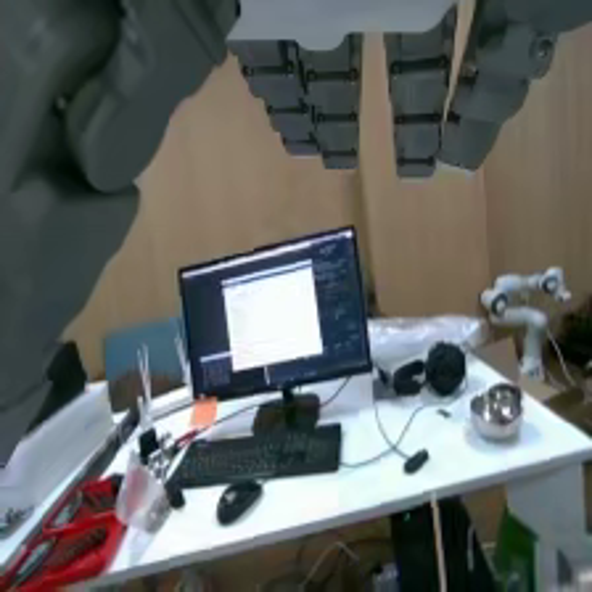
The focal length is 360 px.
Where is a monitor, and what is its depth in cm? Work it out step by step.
Pixel: (276, 318)
Edges: (189, 342), (365, 322)
Size in the image = √((365 − 189)² + (342 − 322)²) = 177 px
Real size ≈ 54.3 cm
Depth = focal length × real size ÷ size in the image = 360 × 54.3 ÷ 177 = 110.4 cm
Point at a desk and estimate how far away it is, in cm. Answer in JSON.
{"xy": [371, 471], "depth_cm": 82.3}
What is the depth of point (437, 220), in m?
2.607
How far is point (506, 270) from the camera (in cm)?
287.7
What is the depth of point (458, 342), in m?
1.150
